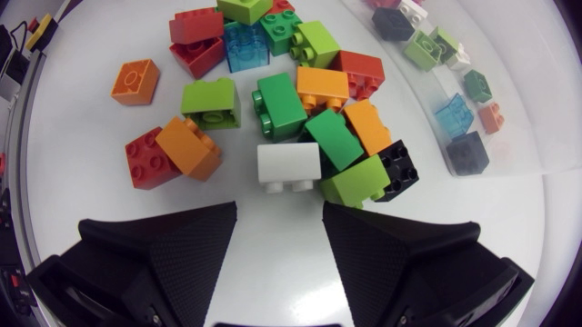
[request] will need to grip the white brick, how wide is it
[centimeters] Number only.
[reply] 2.0
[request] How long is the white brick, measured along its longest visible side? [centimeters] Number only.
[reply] 3.1
